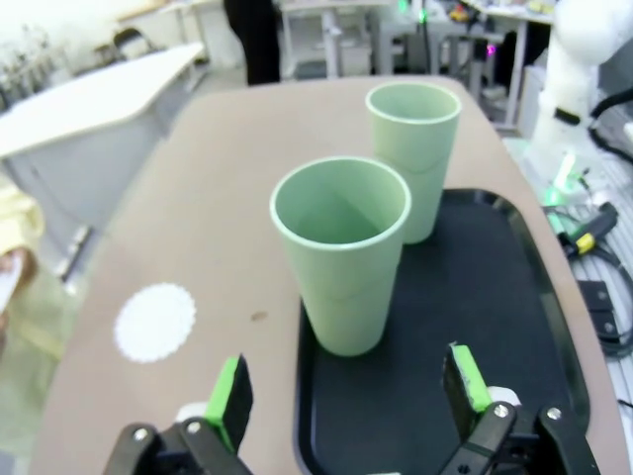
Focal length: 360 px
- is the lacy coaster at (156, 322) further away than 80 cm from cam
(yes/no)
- no
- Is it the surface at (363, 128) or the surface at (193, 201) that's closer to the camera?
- the surface at (193, 201)
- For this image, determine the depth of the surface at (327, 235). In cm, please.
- 28.5 cm
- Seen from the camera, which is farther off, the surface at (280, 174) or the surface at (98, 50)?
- the surface at (98, 50)
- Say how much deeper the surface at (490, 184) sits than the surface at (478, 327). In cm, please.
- 13.5 cm
